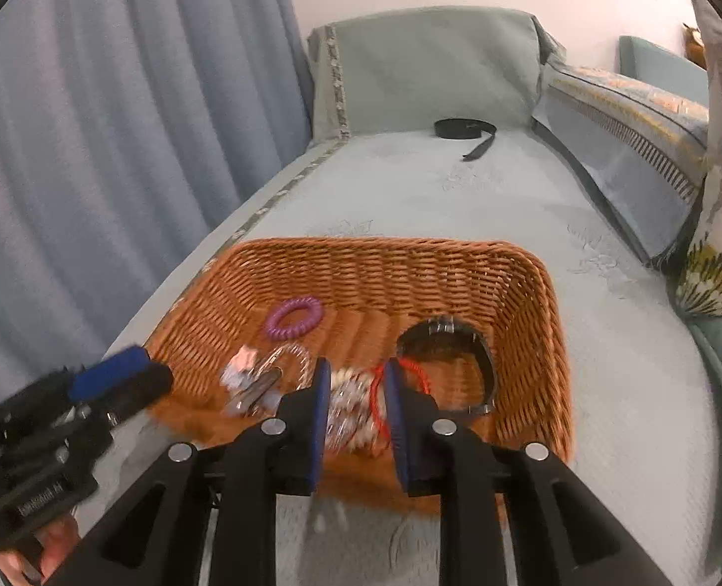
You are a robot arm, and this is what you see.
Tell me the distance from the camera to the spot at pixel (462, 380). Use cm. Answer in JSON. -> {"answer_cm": 19.4}
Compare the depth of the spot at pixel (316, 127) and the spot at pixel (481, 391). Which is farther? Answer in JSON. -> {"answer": "spot at pixel (316, 127)"}
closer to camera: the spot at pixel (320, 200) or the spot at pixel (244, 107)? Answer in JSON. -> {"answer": "spot at pixel (320, 200)"}
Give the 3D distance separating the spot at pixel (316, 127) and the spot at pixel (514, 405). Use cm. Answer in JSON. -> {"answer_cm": 105.0}
